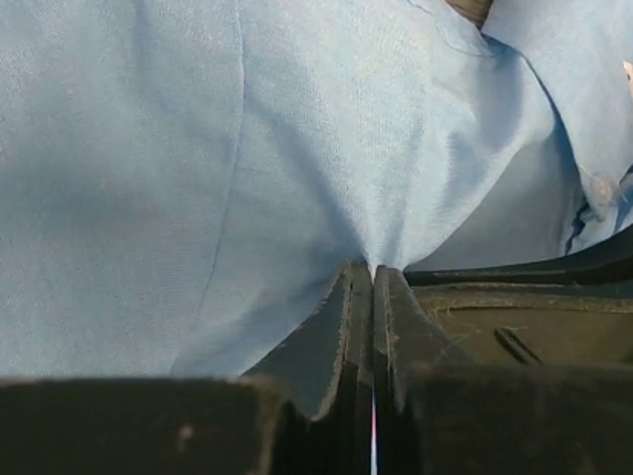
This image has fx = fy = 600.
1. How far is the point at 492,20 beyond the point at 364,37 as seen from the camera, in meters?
0.050 meters
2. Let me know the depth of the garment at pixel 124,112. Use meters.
0.140 meters
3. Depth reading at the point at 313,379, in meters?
0.080 meters
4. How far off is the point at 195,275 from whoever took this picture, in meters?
0.153 meters
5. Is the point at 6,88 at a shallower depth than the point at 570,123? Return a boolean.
True
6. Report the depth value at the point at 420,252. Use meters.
0.176 meters
